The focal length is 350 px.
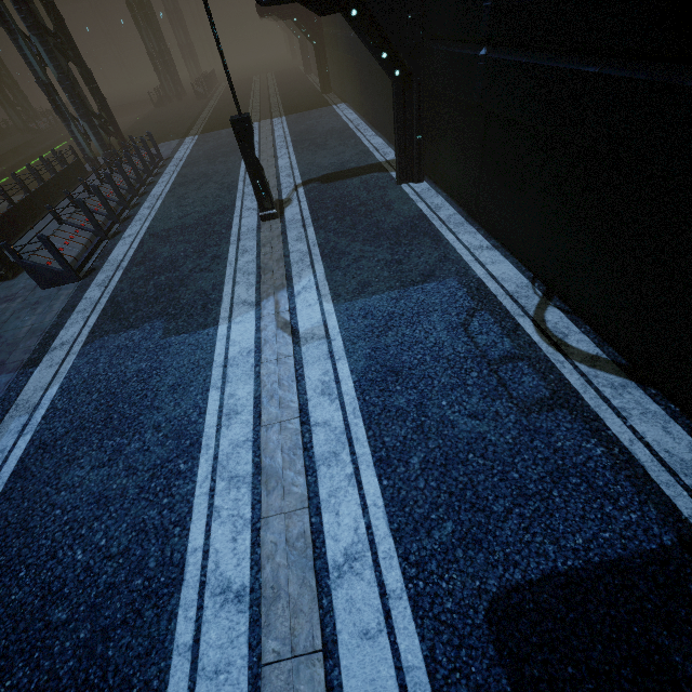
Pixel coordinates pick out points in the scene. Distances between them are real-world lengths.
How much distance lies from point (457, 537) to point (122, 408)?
5.18 meters

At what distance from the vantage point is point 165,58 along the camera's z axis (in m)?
29.7

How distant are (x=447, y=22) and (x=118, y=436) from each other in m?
9.52

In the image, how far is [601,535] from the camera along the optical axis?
3348mm

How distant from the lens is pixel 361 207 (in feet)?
31.3

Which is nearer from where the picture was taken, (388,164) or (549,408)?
(549,408)

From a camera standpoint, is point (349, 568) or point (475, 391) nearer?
point (349, 568)

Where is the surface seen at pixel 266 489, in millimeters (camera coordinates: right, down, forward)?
(-957, 1726, 4168)

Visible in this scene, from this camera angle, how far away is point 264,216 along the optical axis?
31.6 ft

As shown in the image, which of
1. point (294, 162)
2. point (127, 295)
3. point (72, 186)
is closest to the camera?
point (127, 295)

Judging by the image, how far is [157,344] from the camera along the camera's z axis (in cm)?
654

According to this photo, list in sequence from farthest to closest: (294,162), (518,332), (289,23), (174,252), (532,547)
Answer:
1. (289,23)
2. (294,162)
3. (174,252)
4. (518,332)
5. (532,547)

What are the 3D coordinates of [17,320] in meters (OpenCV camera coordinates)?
(-7.55, -0.58, 7.96)

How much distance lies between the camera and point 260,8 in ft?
64.8

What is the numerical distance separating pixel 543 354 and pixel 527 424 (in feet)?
4.20

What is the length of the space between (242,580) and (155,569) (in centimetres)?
101

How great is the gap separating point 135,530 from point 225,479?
1111 millimetres

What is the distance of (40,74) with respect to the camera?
14641mm

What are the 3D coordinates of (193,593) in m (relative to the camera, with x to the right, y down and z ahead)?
(-1.56, 2.52, 3.53)

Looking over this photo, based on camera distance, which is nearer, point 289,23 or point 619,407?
point 619,407

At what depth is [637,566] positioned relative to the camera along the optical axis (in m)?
3.14

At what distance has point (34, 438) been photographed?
17.5 ft

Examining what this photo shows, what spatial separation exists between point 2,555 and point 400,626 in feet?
15.3
